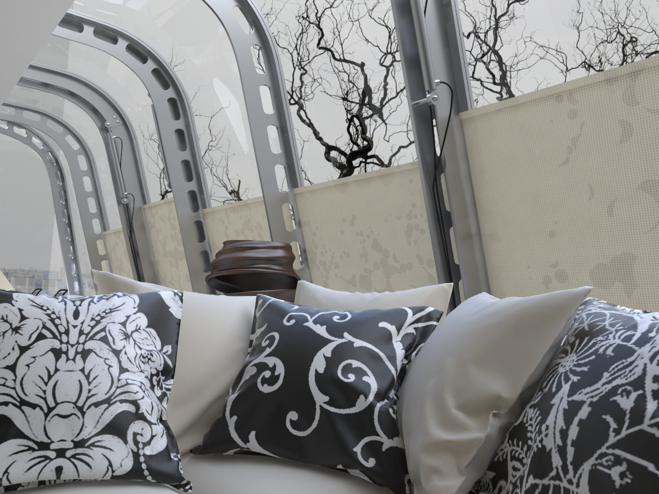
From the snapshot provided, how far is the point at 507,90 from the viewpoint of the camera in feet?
9.39

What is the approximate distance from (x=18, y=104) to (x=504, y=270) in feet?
22.4

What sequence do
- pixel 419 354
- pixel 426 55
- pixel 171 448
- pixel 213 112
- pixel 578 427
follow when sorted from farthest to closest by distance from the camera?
pixel 213 112 → pixel 426 55 → pixel 419 354 → pixel 171 448 → pixel 578 427

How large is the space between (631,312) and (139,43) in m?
5.02

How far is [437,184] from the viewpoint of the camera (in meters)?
3.02

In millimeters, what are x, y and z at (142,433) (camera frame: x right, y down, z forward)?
(-410, 410, 1253)

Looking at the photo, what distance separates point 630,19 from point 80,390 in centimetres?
246

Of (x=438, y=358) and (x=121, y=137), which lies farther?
(x=121, y=137)

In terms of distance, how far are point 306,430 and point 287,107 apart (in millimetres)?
3261

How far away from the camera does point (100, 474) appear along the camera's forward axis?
1179 millimetres

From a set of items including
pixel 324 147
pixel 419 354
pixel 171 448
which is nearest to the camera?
pixel 171 448

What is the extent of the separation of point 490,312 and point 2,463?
1.07 metres

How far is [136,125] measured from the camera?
645 centimetres

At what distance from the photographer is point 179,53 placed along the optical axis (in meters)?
5.10

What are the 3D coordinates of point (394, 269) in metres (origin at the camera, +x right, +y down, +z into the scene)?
(0.42, 0.15, 3.64)

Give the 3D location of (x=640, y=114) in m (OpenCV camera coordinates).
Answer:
(1.28, -0.55, 2.35)

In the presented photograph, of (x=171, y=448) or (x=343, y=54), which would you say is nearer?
(x=171, y=448)

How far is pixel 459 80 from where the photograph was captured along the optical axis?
9.97 feet

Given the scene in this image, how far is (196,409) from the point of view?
59.9 inches

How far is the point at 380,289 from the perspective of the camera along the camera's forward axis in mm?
3787

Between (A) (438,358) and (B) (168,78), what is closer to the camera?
(A) (438,358)

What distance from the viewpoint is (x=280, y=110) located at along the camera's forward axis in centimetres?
430

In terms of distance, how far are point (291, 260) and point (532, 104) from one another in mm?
1535
